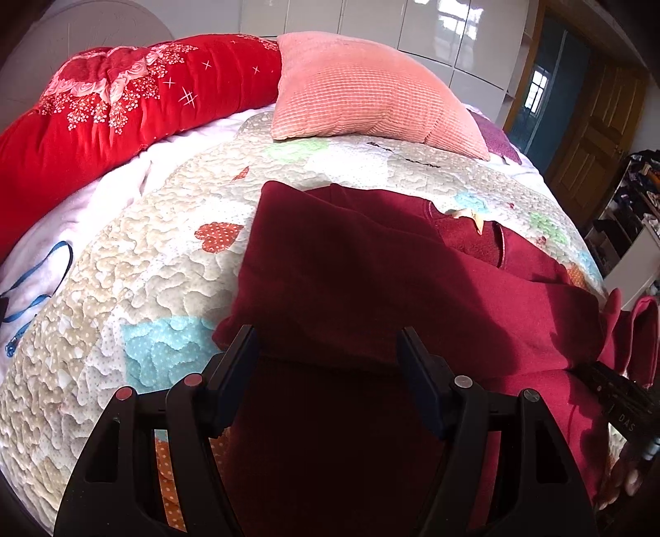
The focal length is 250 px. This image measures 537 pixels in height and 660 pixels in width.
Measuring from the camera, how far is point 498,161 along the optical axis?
48.2 cm

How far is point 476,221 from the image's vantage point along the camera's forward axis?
0.809ft

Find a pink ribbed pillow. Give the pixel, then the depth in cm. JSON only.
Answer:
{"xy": [371, 91], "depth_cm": 30.6}

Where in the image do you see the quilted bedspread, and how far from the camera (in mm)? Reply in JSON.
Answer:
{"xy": [136, 289], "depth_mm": 165}

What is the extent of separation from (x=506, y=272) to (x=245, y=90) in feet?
1.759

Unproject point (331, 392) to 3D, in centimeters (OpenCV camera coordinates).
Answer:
(0.2, 6.5, 12.4)

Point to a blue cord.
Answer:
(39, 299)

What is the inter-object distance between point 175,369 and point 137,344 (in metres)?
0.039

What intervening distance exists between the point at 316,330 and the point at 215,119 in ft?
1.585

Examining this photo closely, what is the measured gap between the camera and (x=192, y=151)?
0.330 metres

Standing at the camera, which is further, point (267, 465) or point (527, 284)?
point (527, 284)

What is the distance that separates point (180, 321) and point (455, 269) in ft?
0.702

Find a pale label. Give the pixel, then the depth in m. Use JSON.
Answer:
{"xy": [470, 215], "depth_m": 0.242}

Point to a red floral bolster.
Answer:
[115, 98]

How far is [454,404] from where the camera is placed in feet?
0.214

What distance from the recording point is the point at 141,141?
0.289 meters

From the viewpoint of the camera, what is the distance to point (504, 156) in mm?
496

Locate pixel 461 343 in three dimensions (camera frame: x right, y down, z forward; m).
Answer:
(0.089, 0.048, 0.147)

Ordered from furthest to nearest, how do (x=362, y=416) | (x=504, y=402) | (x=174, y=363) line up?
1. (x=174, y=363)
2. (x=362, y=416)
3. (x=504, y=402)

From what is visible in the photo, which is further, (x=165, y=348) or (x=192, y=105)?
(x=192, y=105)

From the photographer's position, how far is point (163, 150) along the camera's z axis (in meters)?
0.326

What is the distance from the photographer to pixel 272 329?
13.7 centimetres
